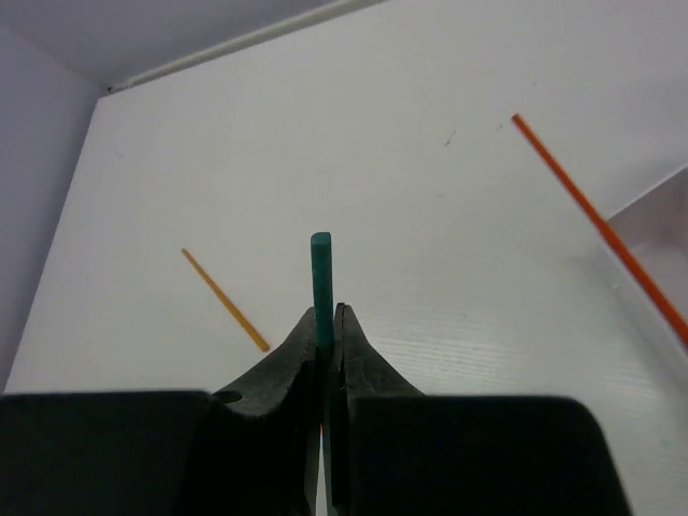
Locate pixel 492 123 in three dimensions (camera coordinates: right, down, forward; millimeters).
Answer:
(124, -117, 357)

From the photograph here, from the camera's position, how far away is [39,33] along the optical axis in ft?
2.14

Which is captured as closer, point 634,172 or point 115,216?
point 634,172

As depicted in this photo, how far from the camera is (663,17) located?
313mm

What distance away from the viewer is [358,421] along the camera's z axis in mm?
33

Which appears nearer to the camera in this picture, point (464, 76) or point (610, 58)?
point (610, 58)

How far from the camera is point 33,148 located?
0.68 metres

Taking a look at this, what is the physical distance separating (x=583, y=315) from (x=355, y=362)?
0.25 meters

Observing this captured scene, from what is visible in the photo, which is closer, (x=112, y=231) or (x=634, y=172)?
(x=634, y=172)

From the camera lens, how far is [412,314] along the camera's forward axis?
13.56 inches

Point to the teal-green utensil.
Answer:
[320, 270]

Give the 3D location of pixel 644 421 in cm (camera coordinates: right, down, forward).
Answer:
(18.0, 9.7, 25.3)

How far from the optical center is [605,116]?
313 millimetres

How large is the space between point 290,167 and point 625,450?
0.38 m

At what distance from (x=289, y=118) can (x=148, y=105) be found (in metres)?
0.30

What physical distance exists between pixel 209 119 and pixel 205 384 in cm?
34.1

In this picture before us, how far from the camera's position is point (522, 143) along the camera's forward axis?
0.34 metres

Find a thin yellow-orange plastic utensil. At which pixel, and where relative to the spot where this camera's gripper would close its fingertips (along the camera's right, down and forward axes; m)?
(224,300), offset (-0.123, 0.022, 0.299)

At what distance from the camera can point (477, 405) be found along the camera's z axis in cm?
3.3
